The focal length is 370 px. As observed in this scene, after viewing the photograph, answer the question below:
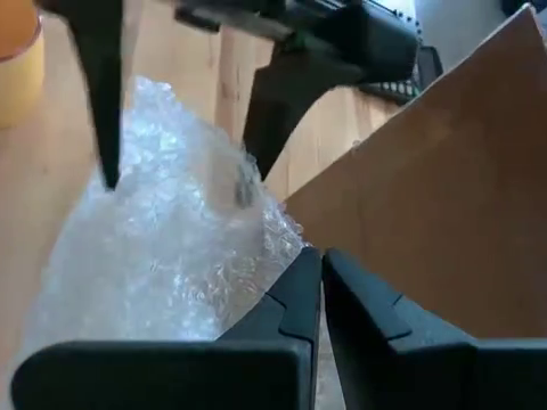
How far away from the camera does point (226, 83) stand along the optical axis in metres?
0.396

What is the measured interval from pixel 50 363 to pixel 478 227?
17.4 centimetres

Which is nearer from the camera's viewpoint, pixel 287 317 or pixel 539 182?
pixel 287 317

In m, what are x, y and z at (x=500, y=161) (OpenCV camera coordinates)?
(0.103, -0.020, 0.160)

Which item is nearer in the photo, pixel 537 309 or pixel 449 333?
pixel 449 333

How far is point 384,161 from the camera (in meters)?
0.233

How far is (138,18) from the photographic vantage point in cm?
37.3

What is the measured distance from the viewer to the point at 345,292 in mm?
77

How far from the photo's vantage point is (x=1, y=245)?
0.277m

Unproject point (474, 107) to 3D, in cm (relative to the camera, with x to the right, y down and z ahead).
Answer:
(10.0, -4.8, 17.6)

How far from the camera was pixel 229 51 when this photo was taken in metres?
0.410

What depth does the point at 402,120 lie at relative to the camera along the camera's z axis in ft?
0.729

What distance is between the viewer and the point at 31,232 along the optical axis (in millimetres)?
286

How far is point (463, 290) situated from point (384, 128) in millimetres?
116

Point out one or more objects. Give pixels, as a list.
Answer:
- bubble wrap (279, 244)

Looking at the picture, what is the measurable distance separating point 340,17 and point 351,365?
5.10 inches

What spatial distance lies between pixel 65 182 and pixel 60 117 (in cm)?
5.7

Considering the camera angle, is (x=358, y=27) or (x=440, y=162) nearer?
(x=358, y=27)
